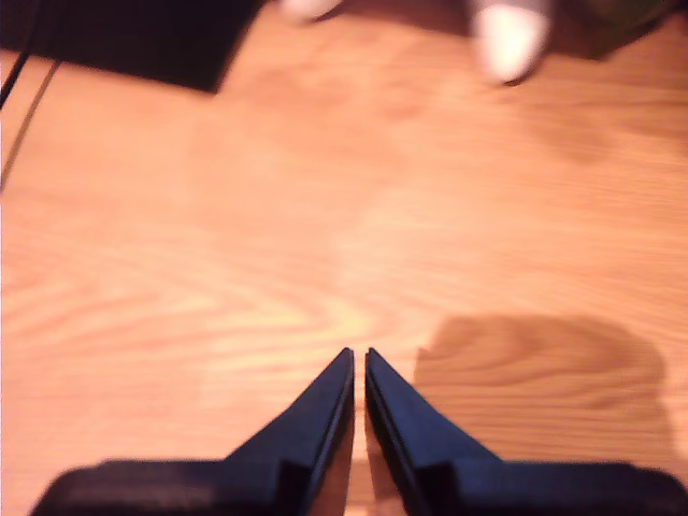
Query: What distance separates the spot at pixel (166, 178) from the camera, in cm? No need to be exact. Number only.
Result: 27
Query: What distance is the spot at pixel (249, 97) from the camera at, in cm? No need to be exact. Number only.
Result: 30
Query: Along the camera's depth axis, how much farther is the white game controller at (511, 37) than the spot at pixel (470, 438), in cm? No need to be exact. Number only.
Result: 20
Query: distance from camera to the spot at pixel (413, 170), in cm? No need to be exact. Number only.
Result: 28
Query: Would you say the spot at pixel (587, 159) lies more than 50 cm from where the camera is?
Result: No.
